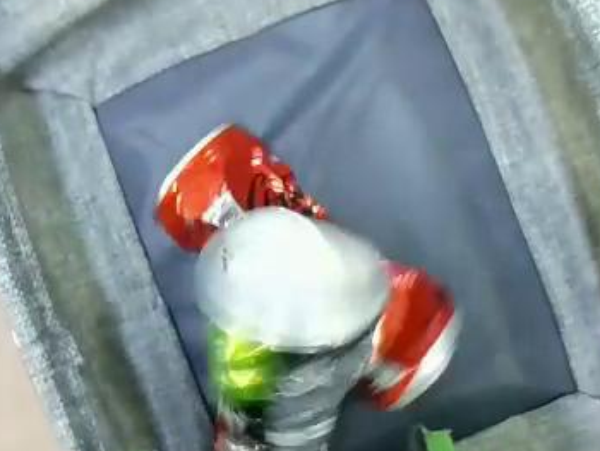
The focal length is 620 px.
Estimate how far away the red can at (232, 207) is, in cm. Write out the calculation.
Real size ≈ 4.9 cm
Endpoints: (190, 250), (280, 161)
Size in the image = sqrt((280 - 190)^2 + (250 - 161)^2) = 127 px
Distance = focal length * real size / size in the image = 620 * 4.9 / 127 = 23.9 cm
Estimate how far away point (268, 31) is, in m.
0.263
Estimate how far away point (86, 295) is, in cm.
25.7
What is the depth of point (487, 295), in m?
0.261
